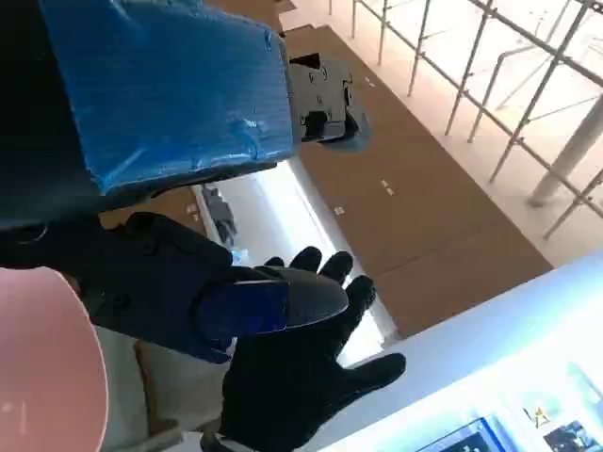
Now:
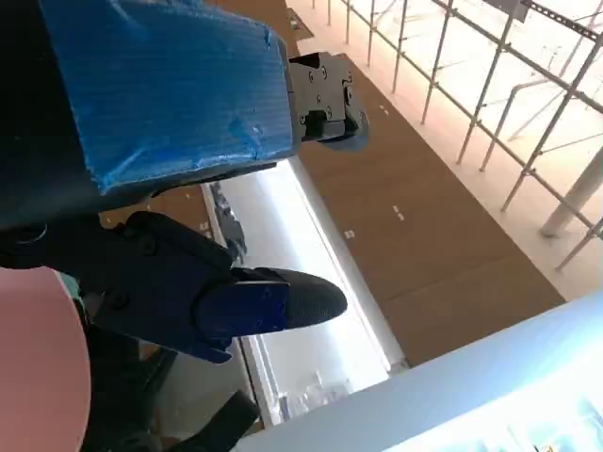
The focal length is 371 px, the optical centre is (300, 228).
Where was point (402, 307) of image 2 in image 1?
[394, 281]
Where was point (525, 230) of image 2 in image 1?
[513, 199]
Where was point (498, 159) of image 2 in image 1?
[486, 129]
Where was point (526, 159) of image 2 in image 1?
[513, 128]
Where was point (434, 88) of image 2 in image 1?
[420, 59]
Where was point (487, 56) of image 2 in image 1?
[473, 23]
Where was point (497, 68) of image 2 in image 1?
[484, 35]
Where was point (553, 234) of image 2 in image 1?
[540, 203]
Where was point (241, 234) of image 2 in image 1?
[230, 214]
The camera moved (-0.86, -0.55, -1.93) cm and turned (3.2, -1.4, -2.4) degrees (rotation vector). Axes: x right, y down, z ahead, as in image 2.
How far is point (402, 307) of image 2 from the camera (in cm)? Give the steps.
In image 1: (394, 281)
Lens distortion: small
With the camera's turn undone = (394, 281) rotated by (-3.2, 1.4, 2.4) degrees = (402, 307)
Disparity in x = 402 - 402 = 0 px, too small to triangulate
Depth by eye ~ 195.5 cm
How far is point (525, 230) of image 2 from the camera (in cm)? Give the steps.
In image 1: (513, 199)
Lens distortion: small
With the camera's turn undone = (513, 199) rotated by (-3.2, 1.4, 2.4) degrees = (525, 229)
Disparity in y = 229 - 230 = -1 px, too small to triangulate
Depth by eye ~ 250.0 cm
